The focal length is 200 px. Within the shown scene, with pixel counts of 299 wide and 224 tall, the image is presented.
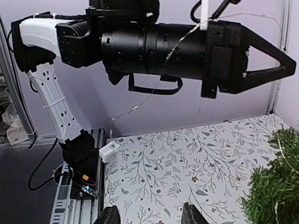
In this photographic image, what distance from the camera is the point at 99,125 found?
0.742 meters

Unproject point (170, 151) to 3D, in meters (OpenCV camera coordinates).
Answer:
(0.065, 0.125, 0.621)

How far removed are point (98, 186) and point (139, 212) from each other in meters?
0.141

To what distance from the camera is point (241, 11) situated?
57.6 centimetres

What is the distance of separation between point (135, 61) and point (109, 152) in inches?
18.52

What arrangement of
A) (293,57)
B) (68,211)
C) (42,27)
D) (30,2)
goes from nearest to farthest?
1. (42,27)
2. (68,211)
3. (30,2)
4. (293,57)

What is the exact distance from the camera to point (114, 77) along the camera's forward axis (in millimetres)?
220

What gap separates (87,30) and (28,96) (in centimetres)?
55.7

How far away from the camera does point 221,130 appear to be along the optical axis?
689mm

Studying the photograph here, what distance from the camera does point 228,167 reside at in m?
0.540

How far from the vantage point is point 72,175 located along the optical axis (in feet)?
1.749

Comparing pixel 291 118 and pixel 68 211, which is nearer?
pixel 68 211

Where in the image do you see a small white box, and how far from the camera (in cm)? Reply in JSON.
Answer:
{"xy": [111, 148], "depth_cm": 63.6}

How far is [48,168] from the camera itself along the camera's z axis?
576mm

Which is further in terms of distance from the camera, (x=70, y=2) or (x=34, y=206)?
(x=70, y=2)

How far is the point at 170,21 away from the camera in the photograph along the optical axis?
22.76 inches

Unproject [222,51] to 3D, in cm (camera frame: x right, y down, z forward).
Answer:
(5.8, -4.7, 14.5)

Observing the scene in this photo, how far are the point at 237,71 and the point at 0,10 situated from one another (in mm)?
704
